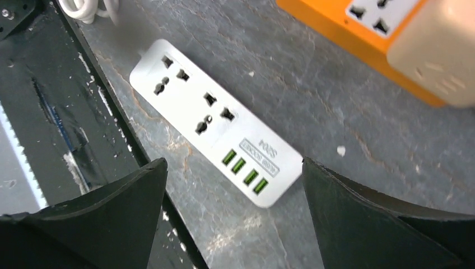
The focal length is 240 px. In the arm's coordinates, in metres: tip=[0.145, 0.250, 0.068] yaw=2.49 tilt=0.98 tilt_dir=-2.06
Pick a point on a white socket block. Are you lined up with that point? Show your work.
White socket block: pixel (243, 148)
Spot straight below the gripper: (244, 161)
Gap right in the image ≈ -0.001 m
Gap up in the image ≈ 0.009 m
Image right, in the arm's axes = (cos(yaw), sin(yaw)) = (cos(2.49), sin(2.49)) = (-0.795, 0.606)
Image up, in the arm's axes = (-sin(yaw), cos(yaw)) = (-0.606, -0.795)
Move = gap right · image right + gap up · image up = -0.001 · (-0.795, 0.606) + 0.009 · (-0.606, -0.795) = (-0.005, -0.008) m
Target = tip + move = (0.145, 0.250) + (-0.005, -0.008) = (0.140, 0.242) m
Length of the move = √((-0.005)² + (-0.008)²) = 0.009 m
Lined up (within 0.02 m)? 0.009 < 0.02, so yes
